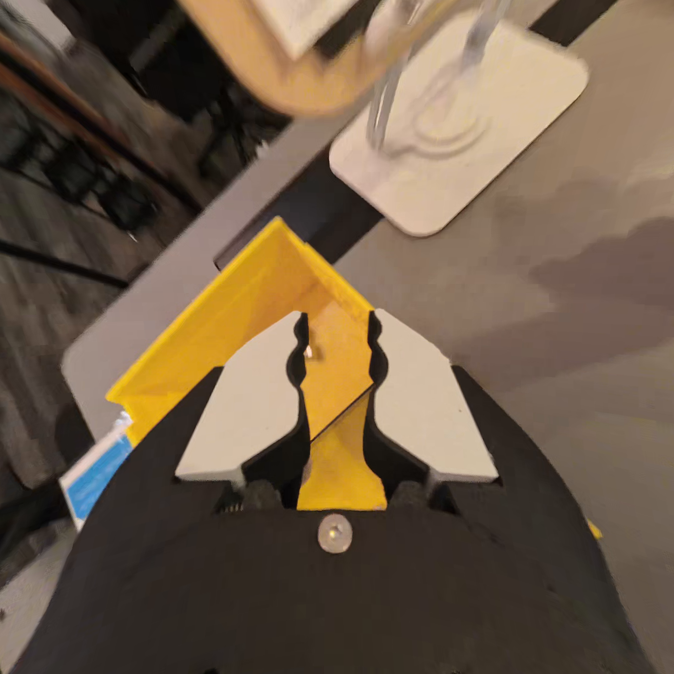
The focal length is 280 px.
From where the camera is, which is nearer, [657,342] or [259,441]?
[259,441]

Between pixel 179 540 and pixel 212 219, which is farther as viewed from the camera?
pixel 212 219

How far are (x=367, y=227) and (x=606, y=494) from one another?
1.042ft

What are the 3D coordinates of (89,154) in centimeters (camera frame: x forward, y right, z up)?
(150.9, -131.9, 97.3)

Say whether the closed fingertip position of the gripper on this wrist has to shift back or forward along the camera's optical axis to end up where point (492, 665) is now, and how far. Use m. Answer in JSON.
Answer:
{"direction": "back", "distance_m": 0.106}

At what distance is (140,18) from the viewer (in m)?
1.192

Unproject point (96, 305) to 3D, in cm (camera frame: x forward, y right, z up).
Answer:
(188.3, -160.2, 21.1)

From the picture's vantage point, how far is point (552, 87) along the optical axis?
0.905ft

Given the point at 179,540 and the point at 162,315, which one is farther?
the point at 162,315

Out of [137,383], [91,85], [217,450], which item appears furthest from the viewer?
[91,85]

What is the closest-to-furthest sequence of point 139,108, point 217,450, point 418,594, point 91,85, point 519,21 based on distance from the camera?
point 418,594 < point 217,450 < point 519,21 < point 139,108 < point 91,85

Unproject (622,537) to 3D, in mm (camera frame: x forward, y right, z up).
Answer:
(220, 222, -156)

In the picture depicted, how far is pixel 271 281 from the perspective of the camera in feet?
0.865

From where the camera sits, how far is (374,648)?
3.8 cm

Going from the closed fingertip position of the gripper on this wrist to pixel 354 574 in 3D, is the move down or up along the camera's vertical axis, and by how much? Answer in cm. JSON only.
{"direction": "down", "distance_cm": 4.8}

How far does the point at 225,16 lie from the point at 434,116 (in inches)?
9.49

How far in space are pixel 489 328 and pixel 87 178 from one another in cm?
212.2

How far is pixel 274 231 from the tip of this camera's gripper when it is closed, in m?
0.118

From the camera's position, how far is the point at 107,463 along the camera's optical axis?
14.07 inches

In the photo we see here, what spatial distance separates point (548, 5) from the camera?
0.958 feet

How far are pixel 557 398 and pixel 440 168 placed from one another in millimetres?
248

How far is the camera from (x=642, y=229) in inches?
9.58

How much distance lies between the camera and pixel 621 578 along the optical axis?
8.55 inches

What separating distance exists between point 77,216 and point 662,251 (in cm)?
294.6

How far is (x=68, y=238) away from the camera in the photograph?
6.731 feet

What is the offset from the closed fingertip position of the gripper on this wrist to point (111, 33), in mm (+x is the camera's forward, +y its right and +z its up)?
(1029, -936, 1245)

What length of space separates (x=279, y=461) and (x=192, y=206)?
2065mm
